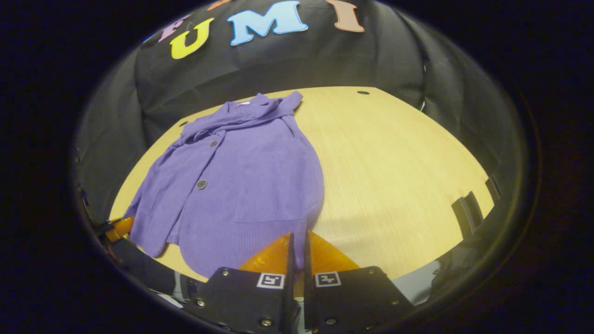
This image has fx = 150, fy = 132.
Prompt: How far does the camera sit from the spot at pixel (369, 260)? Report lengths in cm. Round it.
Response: 11 cm

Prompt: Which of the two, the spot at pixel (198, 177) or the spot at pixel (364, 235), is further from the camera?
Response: the spot at pixel (198, 177)

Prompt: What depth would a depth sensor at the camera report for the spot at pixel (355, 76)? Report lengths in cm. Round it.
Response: 54 cm

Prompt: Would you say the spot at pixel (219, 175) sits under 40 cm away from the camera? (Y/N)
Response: Y

